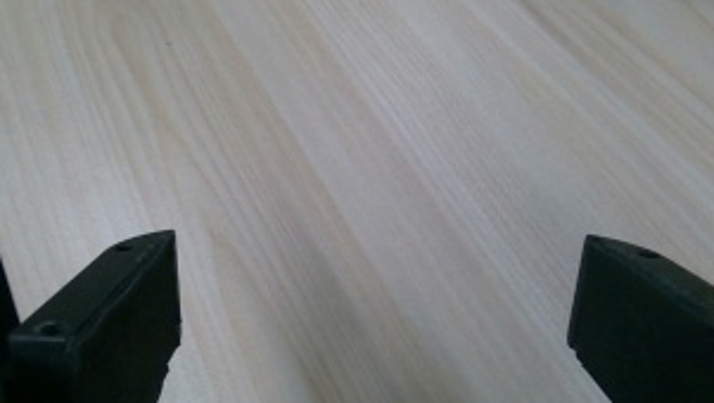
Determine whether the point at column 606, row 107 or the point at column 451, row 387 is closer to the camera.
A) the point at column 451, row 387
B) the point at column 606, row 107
A
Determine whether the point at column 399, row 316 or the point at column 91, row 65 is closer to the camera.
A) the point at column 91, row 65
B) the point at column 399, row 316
B
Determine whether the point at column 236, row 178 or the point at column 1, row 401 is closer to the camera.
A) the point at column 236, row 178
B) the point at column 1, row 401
B
